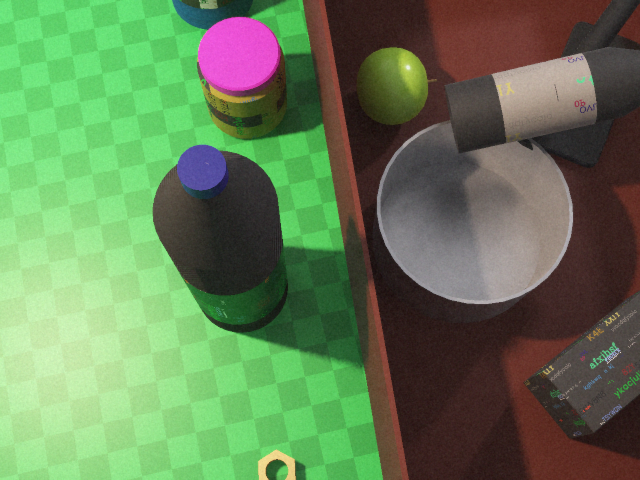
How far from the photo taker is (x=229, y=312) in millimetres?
718

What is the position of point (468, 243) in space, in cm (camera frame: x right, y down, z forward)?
(14.3, 0.3, 82.5)

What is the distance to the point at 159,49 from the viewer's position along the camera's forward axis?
35.08 inches

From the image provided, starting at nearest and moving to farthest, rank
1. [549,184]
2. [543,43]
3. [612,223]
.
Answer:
[549,184]
[612,223]
[543,43]

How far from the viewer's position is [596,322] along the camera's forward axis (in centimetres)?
80.8

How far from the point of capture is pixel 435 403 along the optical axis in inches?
30.91

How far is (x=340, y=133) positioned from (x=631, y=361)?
31.3 cm

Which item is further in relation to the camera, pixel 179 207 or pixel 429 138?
pixel 429 138

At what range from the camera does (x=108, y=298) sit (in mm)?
814

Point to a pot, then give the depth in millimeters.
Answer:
(476, 215), 834 millimeters

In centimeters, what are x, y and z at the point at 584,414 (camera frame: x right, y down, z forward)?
(22.0, 14.5, 71.1)

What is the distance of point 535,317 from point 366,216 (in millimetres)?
188

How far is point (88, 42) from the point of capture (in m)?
0.893

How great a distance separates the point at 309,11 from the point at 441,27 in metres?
0.152

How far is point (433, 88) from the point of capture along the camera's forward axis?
87.7cm

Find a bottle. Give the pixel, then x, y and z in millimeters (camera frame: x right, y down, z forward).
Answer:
[224, 236], at (-63, -2, 562)

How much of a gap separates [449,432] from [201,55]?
409 mm

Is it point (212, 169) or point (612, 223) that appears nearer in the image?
point (212, 169)

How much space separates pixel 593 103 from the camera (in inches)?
27.33
